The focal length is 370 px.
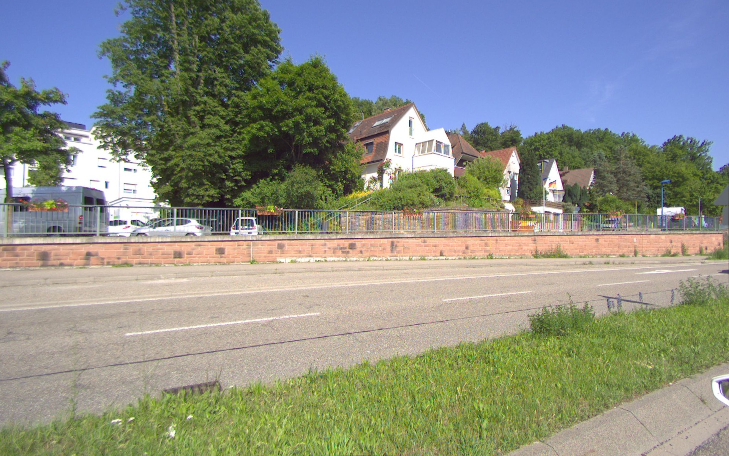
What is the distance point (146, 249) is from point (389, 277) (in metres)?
8.65

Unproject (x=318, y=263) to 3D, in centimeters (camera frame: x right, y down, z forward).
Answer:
(-182, 117, 1400)

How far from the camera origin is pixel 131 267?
465 inches

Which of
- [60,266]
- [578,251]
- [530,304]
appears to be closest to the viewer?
[530,304]

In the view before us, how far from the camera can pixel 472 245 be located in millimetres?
19168

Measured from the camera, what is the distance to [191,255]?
13863 millimetres

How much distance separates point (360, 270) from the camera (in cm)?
1287

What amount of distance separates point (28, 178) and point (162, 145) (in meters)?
19.9

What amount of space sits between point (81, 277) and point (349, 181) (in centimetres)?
2230

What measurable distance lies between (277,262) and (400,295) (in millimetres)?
7372

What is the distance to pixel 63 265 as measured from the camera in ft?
39.3

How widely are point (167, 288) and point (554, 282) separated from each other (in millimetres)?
10499

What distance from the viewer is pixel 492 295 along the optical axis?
28.3 ft

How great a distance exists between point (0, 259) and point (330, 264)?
9958mm

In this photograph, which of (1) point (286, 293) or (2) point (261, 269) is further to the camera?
(2) point (261, 269)

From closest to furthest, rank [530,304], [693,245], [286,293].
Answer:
[530,304] < [286,293] < [693,245]

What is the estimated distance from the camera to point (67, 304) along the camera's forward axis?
23.1 feet

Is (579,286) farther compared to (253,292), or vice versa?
(579,286)

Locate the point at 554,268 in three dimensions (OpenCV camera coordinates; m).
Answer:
(7.62, 1.47, 15.23)

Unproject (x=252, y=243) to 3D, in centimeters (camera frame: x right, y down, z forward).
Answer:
(-457, 48, 1492)

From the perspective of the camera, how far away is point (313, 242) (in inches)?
630

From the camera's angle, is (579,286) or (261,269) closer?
(579,286)

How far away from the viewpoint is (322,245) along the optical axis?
1620cm
